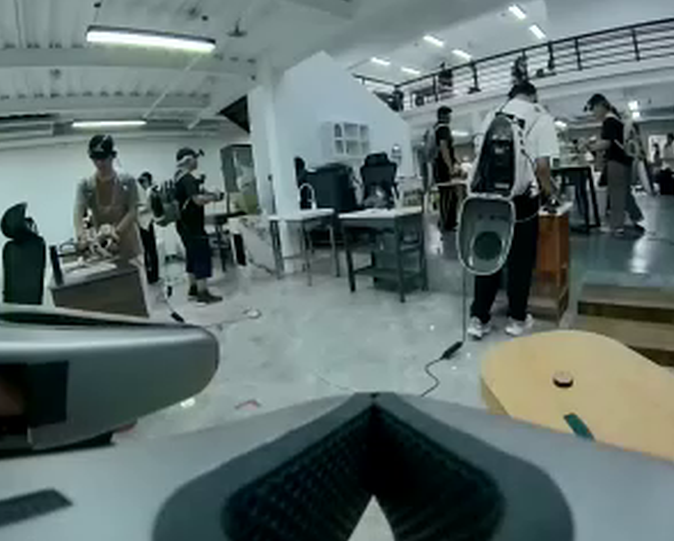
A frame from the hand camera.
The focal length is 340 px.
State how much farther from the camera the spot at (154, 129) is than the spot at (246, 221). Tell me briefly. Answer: Around 77 cm deeper.
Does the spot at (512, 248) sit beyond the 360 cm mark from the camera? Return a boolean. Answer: false
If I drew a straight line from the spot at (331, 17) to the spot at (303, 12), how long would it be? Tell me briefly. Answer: About 28 cm, straight-line.
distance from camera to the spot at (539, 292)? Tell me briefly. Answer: About 218 cm.
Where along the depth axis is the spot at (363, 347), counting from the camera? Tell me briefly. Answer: Somewhere near 227 cm.
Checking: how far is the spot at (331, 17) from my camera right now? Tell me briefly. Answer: It's roughly 285 cm from the lens.
